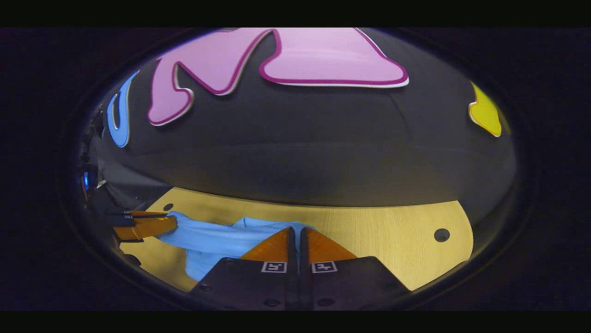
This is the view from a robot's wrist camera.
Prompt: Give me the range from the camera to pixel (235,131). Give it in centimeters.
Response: ~19.3 cm

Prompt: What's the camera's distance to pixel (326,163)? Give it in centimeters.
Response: ~22.4 cm

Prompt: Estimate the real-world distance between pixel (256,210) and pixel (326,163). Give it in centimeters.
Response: ~26.4 cm

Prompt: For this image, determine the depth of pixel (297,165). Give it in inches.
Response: ~9.4 in

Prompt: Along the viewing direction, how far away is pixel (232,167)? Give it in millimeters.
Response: ~274 mm

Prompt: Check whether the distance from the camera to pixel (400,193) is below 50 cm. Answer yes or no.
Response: yes

